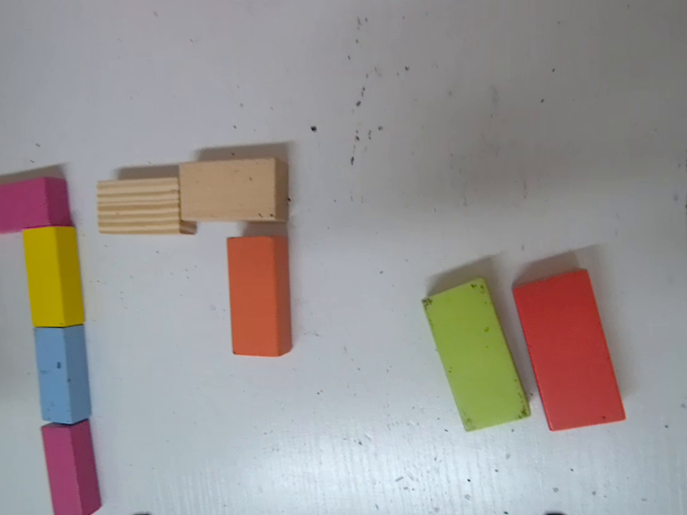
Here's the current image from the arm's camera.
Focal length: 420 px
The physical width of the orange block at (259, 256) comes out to 3 centimetres.
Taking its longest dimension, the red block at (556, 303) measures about 6 centimetres.
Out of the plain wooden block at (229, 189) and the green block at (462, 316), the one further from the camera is the plain wooden block.
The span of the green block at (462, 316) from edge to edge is 3 centimetres.
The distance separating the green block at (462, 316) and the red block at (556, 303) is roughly 4 centimetres.
